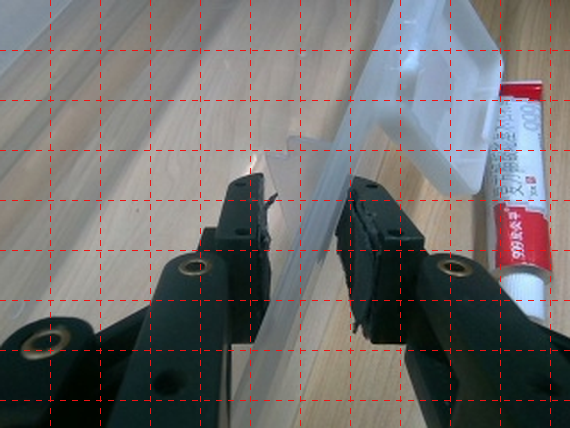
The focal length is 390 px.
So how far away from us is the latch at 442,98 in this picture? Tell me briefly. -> Estimated at 0.125 metres.
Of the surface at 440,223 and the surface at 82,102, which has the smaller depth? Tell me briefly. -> Closer: the surface at 440,223
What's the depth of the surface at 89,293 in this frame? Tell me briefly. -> 0.190 metres.
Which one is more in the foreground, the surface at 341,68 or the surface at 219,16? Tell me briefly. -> The surface at 341,68 sits closer.
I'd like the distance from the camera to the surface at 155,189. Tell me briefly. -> About 0.216 metres.
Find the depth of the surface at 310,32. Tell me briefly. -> The camera is 0.265 metres from the surface at 310,32.
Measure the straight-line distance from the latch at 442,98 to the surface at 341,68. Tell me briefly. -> That's roughly 0.132 metres.
